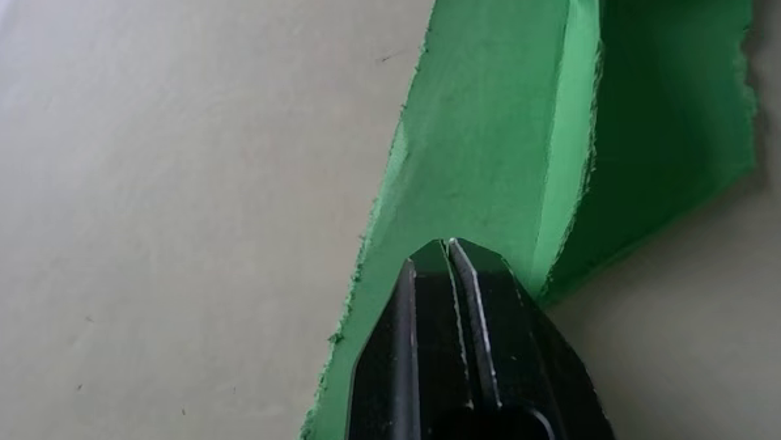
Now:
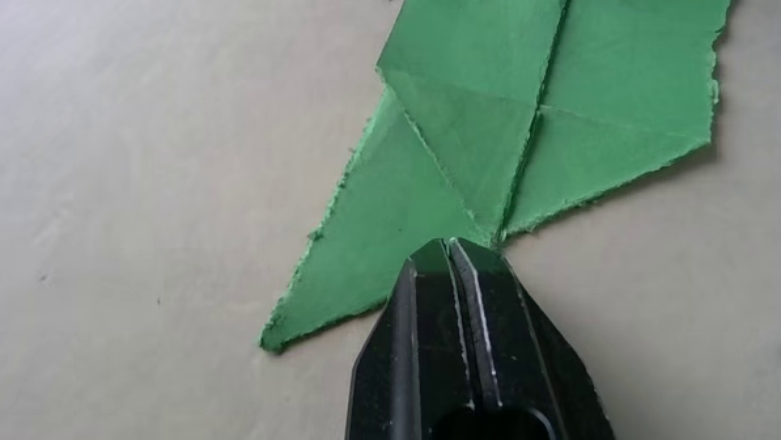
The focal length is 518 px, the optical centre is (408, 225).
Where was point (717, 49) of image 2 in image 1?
[750, 52]
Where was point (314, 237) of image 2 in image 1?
[335, 340]
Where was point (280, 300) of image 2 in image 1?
[309, 413]
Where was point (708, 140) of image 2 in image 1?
[752, 163]
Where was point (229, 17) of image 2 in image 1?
[229, 112]
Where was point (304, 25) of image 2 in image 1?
[301, 108]
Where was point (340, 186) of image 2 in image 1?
[355, 280]
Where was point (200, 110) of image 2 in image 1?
[211, 215]
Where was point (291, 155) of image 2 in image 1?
[302, 250]
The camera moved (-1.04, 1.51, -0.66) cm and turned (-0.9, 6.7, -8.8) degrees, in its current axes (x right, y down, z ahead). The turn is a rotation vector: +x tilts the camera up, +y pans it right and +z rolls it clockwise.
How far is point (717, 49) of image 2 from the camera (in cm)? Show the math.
In image 1: (750, 52)
Lens distortion: small
With the camera's turn undone = (750, 52) rotated by (0.9, -6.7, 8.8) degrees = (691, 102)
Parallax in y = 102 − 49 = 53 px
Pixels from centre = 102 − 225 = -123 px
Depth = (focal length × move down − pixels from centre × move ahead) / parallax = (518 × 1.51 − (-123) × (-0.66)) / 53 = (782.18 − 81.18) / 53 = 701 / 53 = 13.2 cm
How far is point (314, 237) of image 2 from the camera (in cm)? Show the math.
In image 1: (335, 340)
Lens distortion: small
With the camera's turn undone = (335, 340) rotated by (0.9, -6.7, 8.8) degrees = (256, 317)
Parallax in y = 317 − 237 = 80 px
Pixels from centre = 317 − 225 = 92 px
Depth = (focal length × move down − pixels from centre × move ahead) / parallax = (518 × 1.51 − 92 × (-0.66)) / 80 = (782.18 − (-60.72)) / 80 = 842.9 / 80 = 10.5 cm
